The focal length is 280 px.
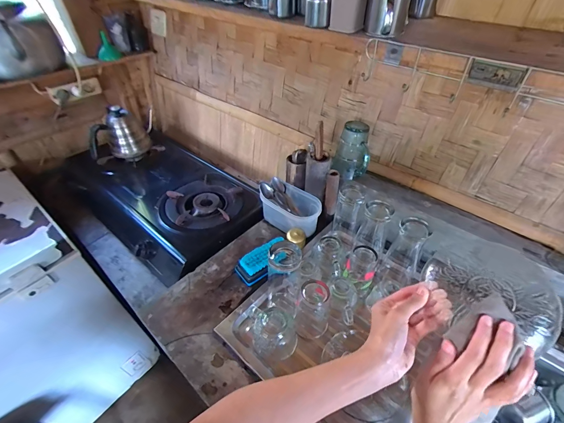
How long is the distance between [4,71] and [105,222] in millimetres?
557

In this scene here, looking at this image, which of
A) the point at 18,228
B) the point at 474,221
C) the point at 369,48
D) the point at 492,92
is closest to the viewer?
the point at 369,48

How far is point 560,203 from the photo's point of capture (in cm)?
52.4

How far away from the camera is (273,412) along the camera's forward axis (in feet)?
1.030

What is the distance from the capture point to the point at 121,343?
1.063m

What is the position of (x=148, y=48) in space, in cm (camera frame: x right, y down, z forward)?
(-53.8, -65.5, 112.9)

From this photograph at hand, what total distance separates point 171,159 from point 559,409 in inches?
45.98

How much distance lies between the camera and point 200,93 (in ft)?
3.520

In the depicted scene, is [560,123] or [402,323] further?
[560,123]

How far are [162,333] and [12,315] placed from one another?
1.689 feet

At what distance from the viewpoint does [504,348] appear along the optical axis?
11.45 inches

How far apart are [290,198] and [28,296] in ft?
2.412

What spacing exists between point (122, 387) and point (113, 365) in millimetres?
188

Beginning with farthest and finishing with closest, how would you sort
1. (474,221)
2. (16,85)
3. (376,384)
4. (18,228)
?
(16,85)
(18,228)
(474,221)
(376,384)

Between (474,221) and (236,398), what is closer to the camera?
(236,398)

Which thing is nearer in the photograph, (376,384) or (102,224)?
(376,384)

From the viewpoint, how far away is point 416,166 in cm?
66.5

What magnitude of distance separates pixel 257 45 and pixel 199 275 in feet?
2.189

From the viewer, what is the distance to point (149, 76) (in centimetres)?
122.9

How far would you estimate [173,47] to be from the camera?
1055 mm

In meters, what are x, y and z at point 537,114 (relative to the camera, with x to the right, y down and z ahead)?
(0.446, -0.169, 0.489)

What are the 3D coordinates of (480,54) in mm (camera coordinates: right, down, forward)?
(267, -211, 377)

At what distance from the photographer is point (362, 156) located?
0.667 metres
